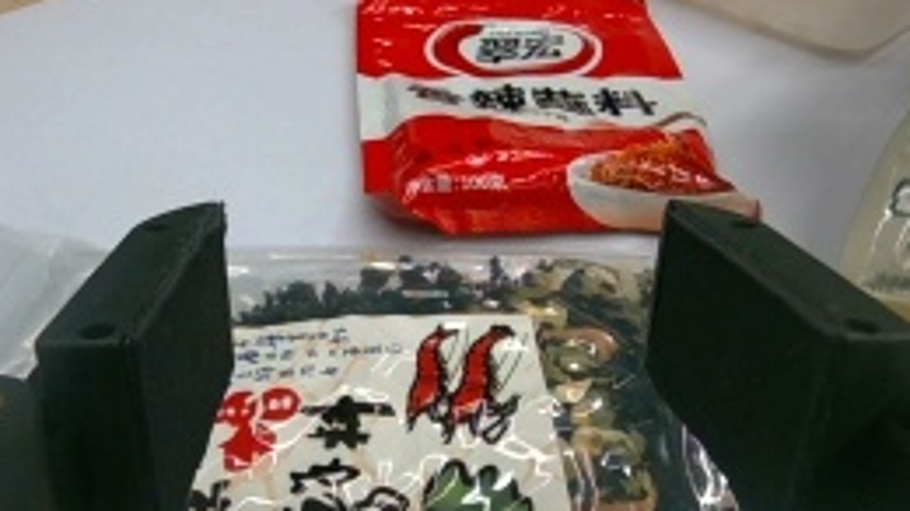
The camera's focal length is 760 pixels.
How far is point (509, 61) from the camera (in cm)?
36.7
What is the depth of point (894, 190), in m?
0.249
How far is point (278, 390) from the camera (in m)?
0.203
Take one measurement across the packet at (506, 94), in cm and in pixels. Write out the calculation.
Real size ≈ 15.1 cm
Opposite edges: (358, 94), (684, 94)
Apparent size = 684 - 358 = 326 px
